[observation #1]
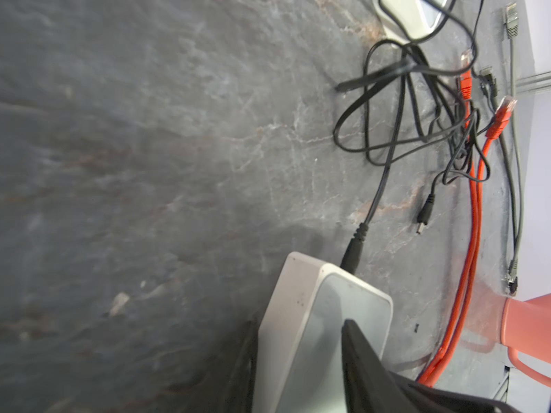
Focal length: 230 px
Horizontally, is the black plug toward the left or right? right
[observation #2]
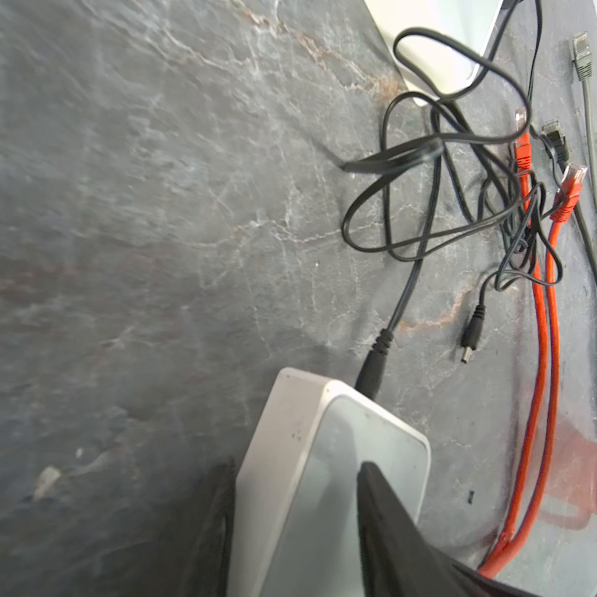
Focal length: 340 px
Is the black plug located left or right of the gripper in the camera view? right
